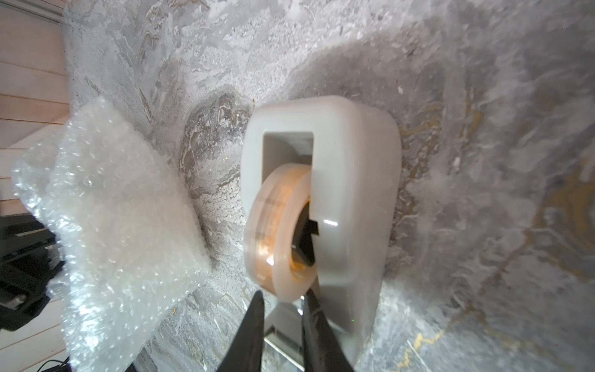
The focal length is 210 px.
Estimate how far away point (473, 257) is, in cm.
8.5
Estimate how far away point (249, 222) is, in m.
0.073
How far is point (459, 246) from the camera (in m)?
0.087
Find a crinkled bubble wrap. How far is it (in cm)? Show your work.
Pixel: (96, 183)
Opposite edges: (77, 113), (149, 337)
Apparent size = sqrt((149 - 77)^2 + (337 - 113)^2) = 235 px
True size ≈ 17.8 cm
Depth = focal length * true size / apparent size = 210 * 17.8 / 235 = 15.9 cm
